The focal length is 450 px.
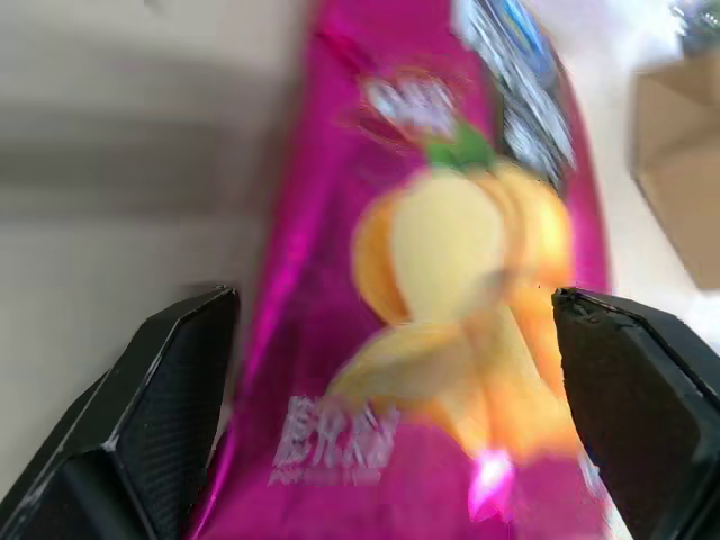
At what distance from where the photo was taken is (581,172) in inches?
6.07

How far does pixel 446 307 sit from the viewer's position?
10.8cm

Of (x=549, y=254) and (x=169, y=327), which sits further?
(x=549, y=254)

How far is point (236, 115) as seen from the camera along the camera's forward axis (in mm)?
99

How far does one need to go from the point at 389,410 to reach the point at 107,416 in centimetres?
5.7

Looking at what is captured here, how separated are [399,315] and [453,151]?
4.4 centimetres

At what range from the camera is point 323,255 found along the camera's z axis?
0.313 ft

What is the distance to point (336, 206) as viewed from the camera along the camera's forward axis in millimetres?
97

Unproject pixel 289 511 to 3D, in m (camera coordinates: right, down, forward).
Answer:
(-0.012, 0.047, 0.085)

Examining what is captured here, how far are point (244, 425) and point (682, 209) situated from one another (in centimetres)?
28.2

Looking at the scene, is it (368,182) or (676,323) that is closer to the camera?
(676,323)

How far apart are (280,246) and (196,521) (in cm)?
5.2

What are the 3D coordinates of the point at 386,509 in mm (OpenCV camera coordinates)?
(7, 52, 96)

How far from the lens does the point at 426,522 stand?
101 mm

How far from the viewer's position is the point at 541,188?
0.404 ft

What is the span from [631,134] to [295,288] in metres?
0.248

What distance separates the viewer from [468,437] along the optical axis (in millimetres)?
107

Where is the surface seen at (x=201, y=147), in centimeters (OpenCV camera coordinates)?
(-3.2, -2.6, 9.4)

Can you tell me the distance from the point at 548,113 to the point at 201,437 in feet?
0.454

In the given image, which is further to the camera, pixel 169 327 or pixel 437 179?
pixel 437 179

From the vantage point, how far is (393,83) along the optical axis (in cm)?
10.7
